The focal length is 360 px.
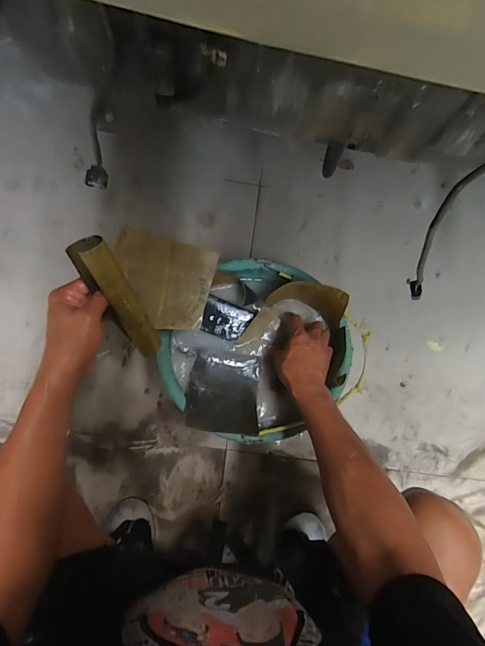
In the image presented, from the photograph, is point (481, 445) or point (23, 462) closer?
point (23, 462)

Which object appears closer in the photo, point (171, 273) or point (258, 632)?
point (258, 632)

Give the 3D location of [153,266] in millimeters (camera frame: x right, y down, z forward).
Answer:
(-109, -68, 440)

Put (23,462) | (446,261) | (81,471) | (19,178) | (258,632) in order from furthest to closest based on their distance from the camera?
(446,261) > (19,178) > (81,471) > (23,462) > (258,632)

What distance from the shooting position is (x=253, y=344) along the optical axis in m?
0.604

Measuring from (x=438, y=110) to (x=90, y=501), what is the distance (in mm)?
813

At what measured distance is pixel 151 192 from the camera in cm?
81.8

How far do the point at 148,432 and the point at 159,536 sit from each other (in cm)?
20.4

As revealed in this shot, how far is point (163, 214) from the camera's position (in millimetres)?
815

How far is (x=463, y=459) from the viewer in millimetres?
794

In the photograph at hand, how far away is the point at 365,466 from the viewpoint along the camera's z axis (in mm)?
403

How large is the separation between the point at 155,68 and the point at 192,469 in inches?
25.73

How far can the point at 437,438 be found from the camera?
2.616 feet

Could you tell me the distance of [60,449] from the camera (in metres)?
0.363

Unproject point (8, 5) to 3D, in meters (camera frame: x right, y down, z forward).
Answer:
(-0.218, -0.293, 0.343)

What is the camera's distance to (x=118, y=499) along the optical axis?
0.687 m

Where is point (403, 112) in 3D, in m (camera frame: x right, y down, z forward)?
(0.172, -0.224, 0.406)

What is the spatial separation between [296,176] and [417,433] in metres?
0.633

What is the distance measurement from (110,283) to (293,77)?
27.8 centimetres

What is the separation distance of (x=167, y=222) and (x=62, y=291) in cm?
47.4

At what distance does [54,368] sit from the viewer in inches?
14.04

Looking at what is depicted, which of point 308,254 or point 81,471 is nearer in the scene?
point 81,471

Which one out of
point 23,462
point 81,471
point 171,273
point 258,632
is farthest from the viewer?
point 81,471
